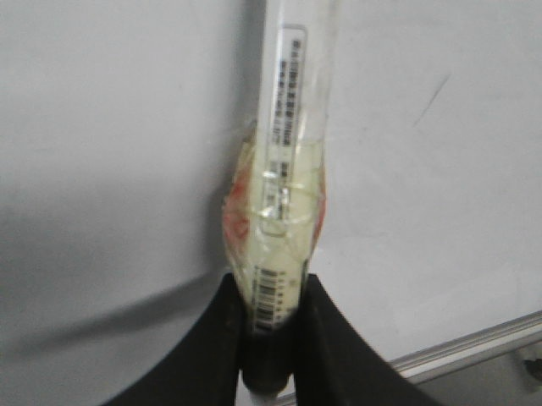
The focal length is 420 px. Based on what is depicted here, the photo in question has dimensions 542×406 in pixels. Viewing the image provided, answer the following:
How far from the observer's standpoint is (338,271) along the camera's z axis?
15.0 cm

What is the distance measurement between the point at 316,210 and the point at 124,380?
3.92 inches

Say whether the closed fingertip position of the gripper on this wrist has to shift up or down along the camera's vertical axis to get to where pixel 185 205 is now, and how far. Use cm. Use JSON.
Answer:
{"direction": "up", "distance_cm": 2.7}

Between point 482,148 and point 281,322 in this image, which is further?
point 482,148

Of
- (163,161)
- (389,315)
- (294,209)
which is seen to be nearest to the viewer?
(294,209)

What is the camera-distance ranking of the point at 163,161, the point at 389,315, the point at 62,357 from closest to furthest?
the point at 163,161 → the point at 62,357 → the point at 389,315

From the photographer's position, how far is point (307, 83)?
8.0cm

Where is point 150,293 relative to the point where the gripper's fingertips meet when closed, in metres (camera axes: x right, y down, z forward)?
(-0.036, 0.000, 0.012)

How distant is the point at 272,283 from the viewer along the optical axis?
9.3 centimetres

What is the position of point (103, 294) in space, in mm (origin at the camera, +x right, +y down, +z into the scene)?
(-49, 32, 123)

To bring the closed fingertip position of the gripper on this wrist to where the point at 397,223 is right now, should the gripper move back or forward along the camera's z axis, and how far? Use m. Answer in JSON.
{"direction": "forward", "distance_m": 0.031}

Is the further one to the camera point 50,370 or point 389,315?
point 389,315

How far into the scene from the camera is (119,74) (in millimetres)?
95

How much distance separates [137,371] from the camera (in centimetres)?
14.3

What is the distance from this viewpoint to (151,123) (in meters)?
0.102

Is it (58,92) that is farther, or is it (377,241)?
(377,241)

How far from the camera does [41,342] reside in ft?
0.407

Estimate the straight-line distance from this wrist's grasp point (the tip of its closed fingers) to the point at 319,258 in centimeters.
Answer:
3.3

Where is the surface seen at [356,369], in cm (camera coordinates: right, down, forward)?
(1.5, 3.1, 7.2)

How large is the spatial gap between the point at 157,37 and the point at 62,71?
0.071 feet

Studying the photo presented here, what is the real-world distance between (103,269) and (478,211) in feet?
0.431

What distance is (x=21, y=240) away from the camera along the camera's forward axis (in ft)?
0.351

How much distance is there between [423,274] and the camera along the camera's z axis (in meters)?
0.166

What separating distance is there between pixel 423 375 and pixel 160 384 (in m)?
0.173

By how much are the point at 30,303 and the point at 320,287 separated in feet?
0.262

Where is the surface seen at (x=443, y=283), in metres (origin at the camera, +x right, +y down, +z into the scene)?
(0.071, 0.040, 0.174)

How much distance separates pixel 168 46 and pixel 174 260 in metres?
0.062
